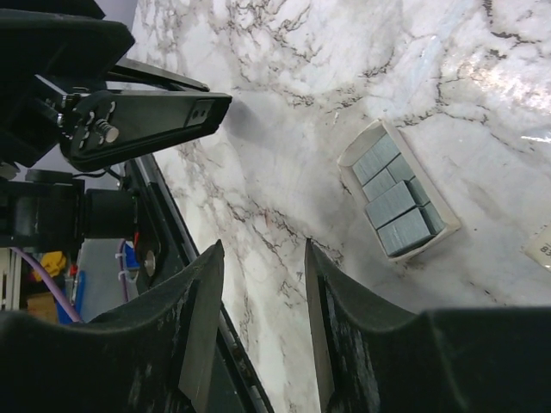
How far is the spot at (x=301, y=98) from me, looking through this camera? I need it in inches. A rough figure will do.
Depth: 8 inches.
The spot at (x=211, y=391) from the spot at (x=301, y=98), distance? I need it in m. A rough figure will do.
About 0.25 metres apart.
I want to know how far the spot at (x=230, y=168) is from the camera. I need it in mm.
Looks like 274 millimetres.
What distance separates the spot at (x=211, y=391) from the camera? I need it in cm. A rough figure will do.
Close to 28 centimetres.
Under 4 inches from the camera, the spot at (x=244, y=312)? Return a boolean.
False
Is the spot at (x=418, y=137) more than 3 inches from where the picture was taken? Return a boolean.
True
